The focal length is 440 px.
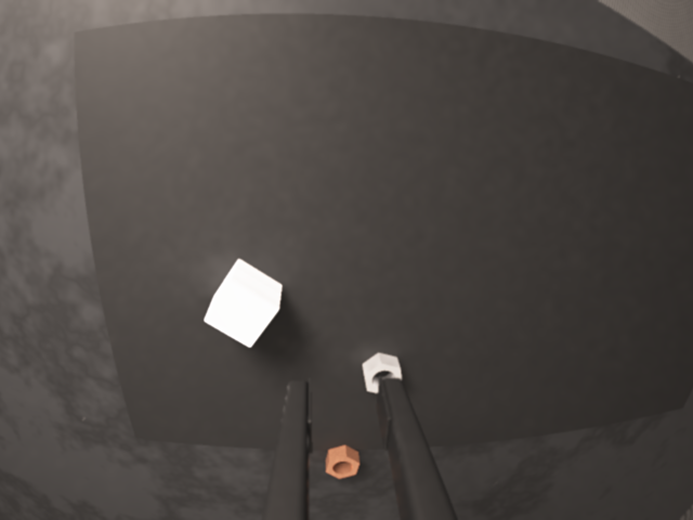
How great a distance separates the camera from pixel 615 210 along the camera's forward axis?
0.214 meters

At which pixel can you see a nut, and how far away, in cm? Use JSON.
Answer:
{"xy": [377, 365], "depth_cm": 22.6}

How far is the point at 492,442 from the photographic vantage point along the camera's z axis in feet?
0.900

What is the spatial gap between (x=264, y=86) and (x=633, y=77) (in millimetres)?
191

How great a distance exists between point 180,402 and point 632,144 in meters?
0.297

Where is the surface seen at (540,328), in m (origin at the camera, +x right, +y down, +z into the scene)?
(0.114, 0.040, 0.239)

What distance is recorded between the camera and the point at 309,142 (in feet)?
0.622

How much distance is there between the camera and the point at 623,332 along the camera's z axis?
248mm

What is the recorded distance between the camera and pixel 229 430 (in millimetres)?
250

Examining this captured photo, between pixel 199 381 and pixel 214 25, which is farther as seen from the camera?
pixel 199 381

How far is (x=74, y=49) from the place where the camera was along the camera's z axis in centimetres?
16.2

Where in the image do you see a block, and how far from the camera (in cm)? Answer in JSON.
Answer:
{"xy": [245, 303], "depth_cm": 19.0}

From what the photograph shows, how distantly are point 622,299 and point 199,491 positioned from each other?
12.30 inches

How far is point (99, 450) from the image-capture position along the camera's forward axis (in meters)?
0.255

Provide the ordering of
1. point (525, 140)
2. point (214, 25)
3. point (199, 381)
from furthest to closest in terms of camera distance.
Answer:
point (199, 381)
point (525, 140)
point (214, 25)

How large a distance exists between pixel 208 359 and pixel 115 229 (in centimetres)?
8.6

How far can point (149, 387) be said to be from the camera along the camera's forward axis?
0.234 meters

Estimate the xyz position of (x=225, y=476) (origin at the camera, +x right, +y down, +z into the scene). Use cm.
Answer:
(-8.0, 14.9, 26.9)

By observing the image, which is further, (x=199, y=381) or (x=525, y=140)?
(x=199, y=381)
